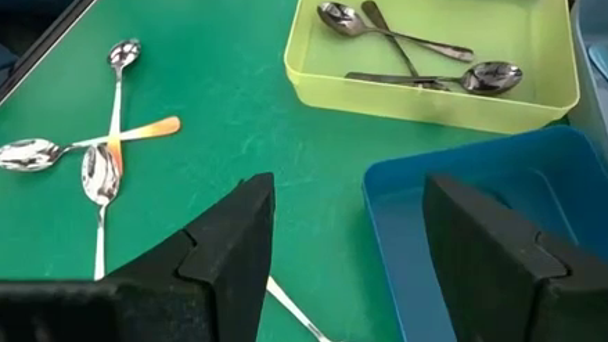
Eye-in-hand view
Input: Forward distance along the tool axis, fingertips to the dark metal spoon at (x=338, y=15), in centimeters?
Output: About 39.3 cm, forward only.
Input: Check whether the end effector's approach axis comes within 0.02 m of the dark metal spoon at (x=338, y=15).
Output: Nope.
